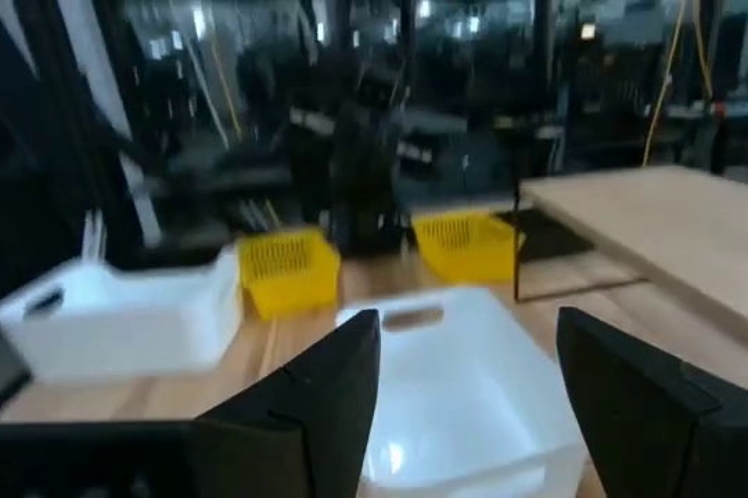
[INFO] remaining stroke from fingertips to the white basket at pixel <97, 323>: 25.8 centimetres.
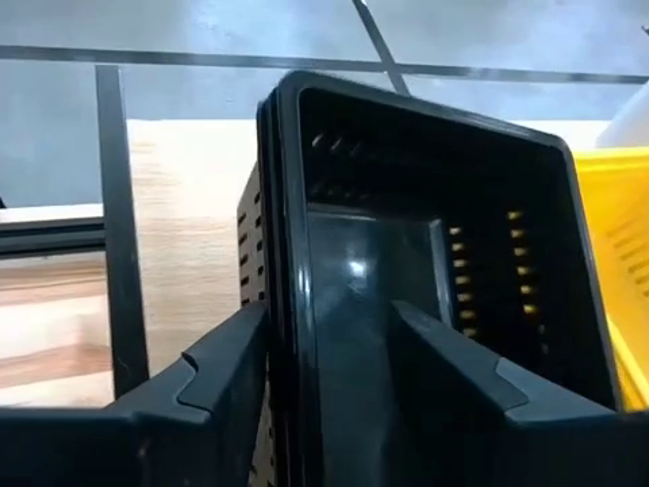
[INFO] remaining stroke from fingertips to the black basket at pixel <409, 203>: 5.4 centimetres.
